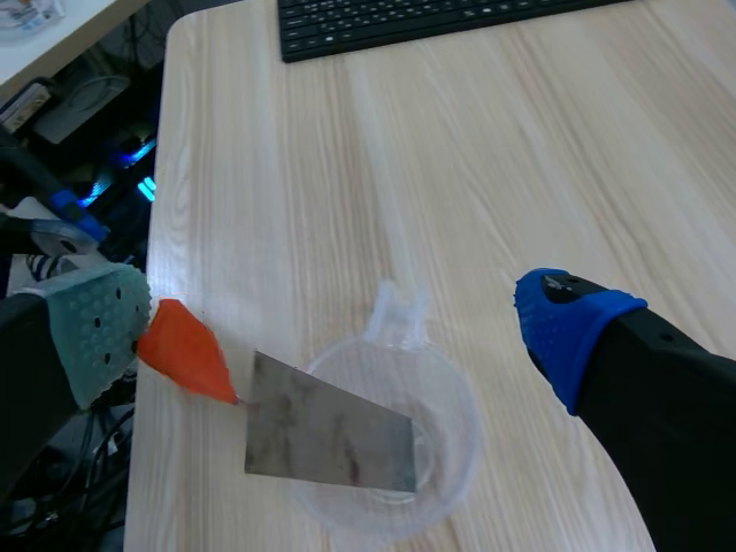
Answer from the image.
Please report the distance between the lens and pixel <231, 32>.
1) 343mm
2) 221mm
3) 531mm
3
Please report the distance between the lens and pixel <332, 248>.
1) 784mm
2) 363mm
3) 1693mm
2
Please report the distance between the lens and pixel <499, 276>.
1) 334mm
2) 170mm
1
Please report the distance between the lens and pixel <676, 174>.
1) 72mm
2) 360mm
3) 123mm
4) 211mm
2
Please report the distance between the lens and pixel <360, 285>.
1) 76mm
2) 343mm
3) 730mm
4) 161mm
2
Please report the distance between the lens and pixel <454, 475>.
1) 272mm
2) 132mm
1
